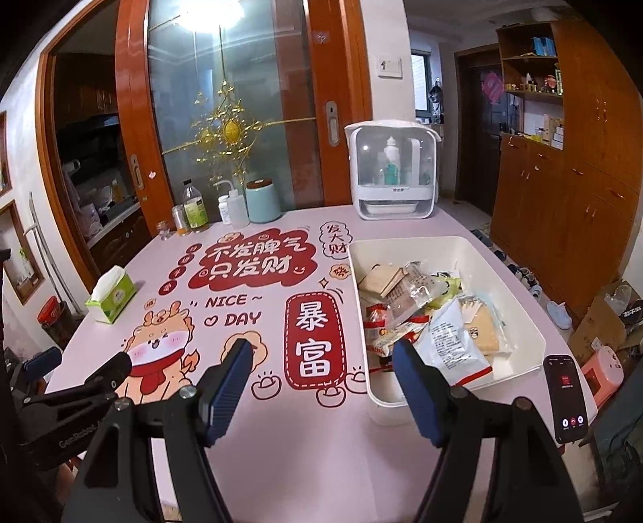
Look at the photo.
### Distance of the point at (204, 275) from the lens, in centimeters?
The depth is 57.0 centimeters.

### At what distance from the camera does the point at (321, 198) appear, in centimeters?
About 88.9 centimeters from the camera.

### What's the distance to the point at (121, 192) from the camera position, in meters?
Close to 1.391 meters.

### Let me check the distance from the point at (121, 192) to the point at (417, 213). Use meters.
approx 2.084 meters

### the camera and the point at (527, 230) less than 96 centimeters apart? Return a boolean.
false

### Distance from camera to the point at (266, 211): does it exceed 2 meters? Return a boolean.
false

